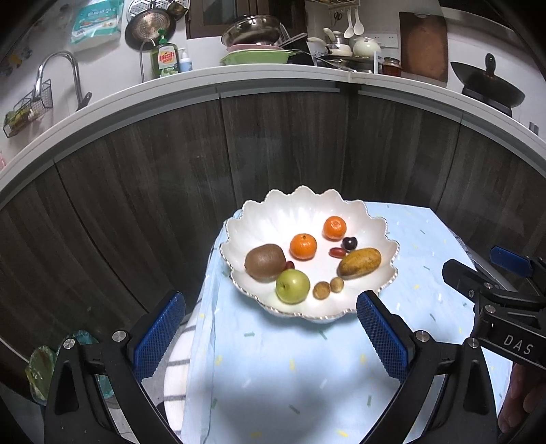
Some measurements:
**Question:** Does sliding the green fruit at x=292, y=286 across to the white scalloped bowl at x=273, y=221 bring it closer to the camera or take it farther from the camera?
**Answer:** farther

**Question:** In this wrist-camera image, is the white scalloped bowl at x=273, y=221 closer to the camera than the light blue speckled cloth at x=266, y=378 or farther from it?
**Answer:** farther

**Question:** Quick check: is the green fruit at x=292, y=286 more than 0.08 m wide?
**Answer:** no

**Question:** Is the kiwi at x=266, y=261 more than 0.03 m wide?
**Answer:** yes

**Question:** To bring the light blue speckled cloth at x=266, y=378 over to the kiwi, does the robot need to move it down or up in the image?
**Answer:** up

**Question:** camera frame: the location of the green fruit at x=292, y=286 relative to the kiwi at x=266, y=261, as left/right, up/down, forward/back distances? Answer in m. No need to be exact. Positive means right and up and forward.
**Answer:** 0.04, -0.03, -0.03

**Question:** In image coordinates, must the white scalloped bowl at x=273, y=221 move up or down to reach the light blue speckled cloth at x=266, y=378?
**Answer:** down

